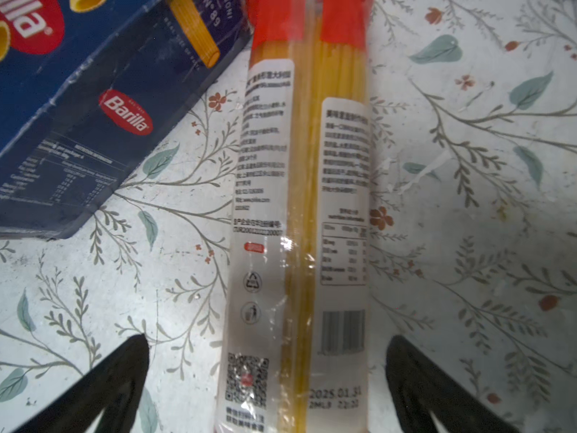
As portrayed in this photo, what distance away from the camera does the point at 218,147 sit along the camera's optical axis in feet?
0.54

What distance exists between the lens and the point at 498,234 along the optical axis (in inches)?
6.25

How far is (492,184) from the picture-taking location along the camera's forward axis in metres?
0.16

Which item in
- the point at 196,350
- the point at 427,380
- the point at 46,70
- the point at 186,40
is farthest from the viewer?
the point at 196,350

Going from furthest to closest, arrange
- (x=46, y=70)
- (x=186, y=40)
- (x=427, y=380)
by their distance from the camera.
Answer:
(x=186, y=40)
(x=46, y=70)
(x=427, y=380)

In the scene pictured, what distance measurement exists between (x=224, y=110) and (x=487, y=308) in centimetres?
20.3

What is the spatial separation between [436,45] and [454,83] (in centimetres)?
2.8

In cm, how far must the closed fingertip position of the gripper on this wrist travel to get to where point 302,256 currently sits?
4.7

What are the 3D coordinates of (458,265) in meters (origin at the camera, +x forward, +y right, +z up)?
(0.157, 0.102, -0.028)

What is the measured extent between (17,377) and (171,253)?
0.13 meters

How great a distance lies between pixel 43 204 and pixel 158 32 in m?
0.11

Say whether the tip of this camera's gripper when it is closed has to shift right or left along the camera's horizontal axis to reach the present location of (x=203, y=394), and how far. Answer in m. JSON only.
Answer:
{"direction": "left", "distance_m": 0.044}

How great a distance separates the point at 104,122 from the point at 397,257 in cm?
18.4

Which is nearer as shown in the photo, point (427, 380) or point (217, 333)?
point (427, 380)

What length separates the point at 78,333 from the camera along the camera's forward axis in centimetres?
15.4

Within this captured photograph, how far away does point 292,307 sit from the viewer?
12.4 centimetres

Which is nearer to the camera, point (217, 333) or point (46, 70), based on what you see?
point (46, 70)

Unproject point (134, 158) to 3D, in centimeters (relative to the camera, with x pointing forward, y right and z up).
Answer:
(15.4, -10.5, 3.6)

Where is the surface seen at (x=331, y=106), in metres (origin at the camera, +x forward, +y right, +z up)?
(0.133, 0.023, 0.056)

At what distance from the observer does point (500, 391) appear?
0.491 ft

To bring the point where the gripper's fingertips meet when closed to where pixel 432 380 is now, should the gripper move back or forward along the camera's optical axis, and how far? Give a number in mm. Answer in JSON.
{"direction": "back", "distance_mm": 21}

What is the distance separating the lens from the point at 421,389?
0.259 feet

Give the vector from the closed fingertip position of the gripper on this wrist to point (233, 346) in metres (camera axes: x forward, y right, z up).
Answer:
(0.032, -0.020, -0.016)

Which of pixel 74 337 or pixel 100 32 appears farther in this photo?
pixel 74 337

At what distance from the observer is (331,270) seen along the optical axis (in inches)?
5.08

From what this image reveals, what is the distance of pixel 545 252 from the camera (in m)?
0.16

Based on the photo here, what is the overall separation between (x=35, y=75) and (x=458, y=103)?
0.23 m
